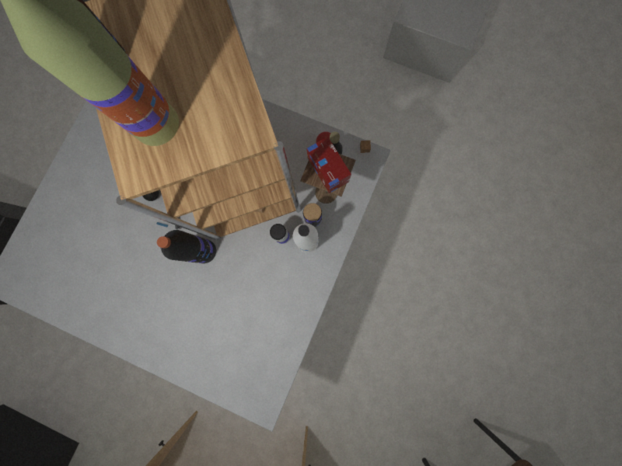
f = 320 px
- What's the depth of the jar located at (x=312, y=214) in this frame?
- 103.3 cm
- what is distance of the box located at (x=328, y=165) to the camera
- 84.7 cm
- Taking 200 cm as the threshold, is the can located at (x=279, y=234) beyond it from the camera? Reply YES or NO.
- NO
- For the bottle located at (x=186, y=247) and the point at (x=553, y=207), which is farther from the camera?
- the point at (x=553, y=207)
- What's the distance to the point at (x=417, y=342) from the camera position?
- 196.4 cm
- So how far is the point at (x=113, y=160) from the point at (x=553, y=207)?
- 240.9 cm
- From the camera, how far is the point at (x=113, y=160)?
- 59.9 cm
